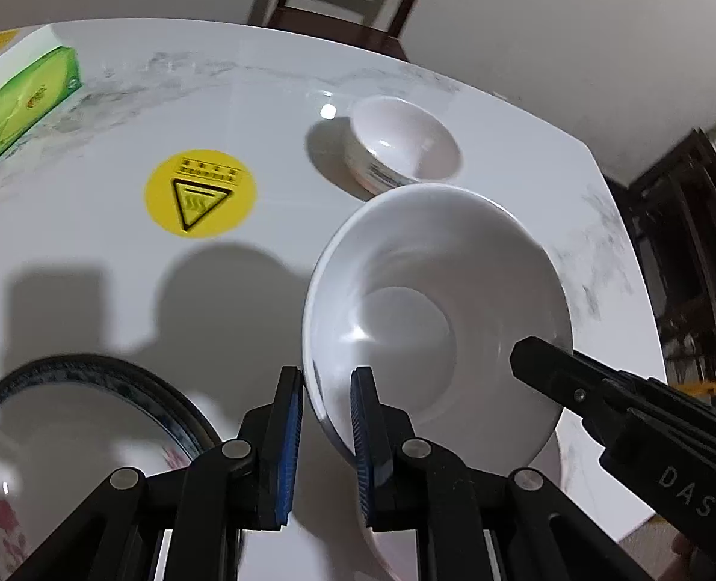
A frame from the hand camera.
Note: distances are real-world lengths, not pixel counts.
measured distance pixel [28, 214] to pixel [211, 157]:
182 millimeters
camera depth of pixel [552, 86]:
1140 millimeters
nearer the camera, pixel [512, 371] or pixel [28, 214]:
pixel [512, 371]
